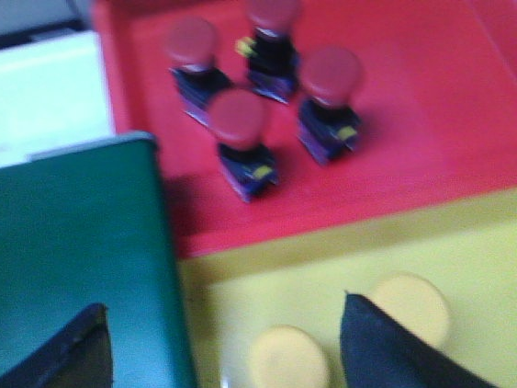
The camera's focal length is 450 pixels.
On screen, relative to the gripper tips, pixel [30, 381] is lower.
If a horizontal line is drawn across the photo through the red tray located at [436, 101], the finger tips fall below it.
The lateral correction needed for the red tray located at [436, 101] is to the right.
